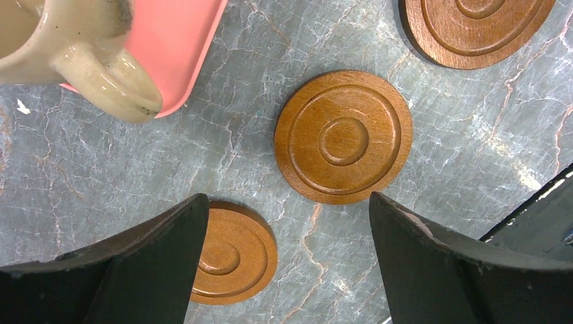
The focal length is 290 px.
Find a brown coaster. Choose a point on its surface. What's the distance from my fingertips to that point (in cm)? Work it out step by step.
Where the fingertips would meet: pixel (287, 199), depth ~ 14.9 cm
Brown coaster: pixel (342, 134), depth ~ 23.0 cm
Ahead = object depth - fingertip depth = 23.0 - 14.9 = 8.1 cm
Right of the fingertips ~ 4.3 cm
Down from the fingertips ~ -4.1 cm
Straight-line distance = sqrt(ahead**2 + right**2 + down**2) = sqrt(8.1**2 + 4.3**2 + (-4.1)**2) = 10.0 cm
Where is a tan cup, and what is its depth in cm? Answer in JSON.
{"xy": [62, 35], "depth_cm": 12.0}
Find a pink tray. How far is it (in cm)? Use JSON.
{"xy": [173, 27], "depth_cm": 19.4}
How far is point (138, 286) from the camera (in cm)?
8.1
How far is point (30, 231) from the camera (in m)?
0.245
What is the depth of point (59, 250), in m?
0.255
